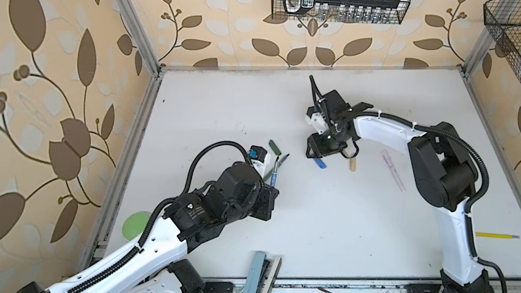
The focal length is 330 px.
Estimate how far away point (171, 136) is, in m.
1.054
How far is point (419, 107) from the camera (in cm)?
110.3
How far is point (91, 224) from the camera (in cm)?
91.3
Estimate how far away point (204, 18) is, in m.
1.093
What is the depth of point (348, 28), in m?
1.129
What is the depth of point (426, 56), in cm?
121.4
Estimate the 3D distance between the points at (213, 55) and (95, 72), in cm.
40.9
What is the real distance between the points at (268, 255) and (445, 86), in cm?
83.8
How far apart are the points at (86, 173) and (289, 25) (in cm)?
75.2
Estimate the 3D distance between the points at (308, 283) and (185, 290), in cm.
29.4
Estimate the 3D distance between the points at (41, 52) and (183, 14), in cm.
45.6
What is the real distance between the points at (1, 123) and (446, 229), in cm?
86.0
